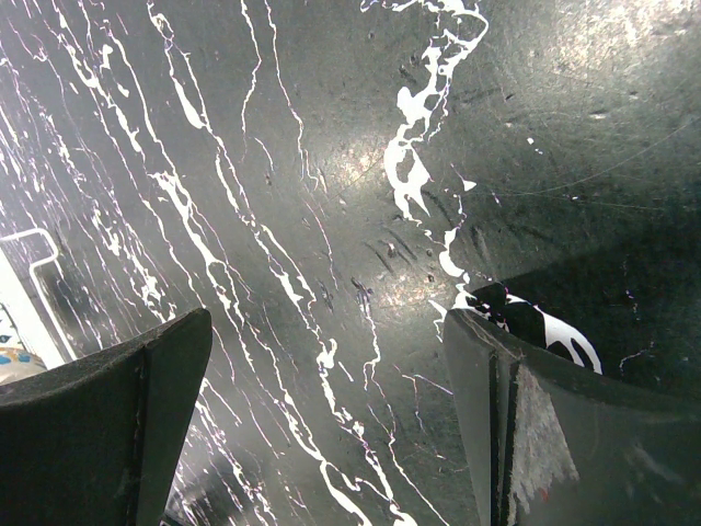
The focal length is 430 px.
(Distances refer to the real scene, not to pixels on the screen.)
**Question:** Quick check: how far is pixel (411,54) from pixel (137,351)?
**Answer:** 11.0 centimetres

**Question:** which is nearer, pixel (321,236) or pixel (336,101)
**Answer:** Pixel (336,101)

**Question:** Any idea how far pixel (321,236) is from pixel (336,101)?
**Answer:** 5.5 centimetres

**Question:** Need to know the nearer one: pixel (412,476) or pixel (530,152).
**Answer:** Pixel (530,152)

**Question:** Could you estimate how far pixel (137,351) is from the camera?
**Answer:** 9.7 centimetres

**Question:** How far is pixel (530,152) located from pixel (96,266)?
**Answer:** 38.9 centimetres

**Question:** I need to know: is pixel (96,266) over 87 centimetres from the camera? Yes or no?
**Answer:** No

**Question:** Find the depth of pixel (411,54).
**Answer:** 12.7 centimetres

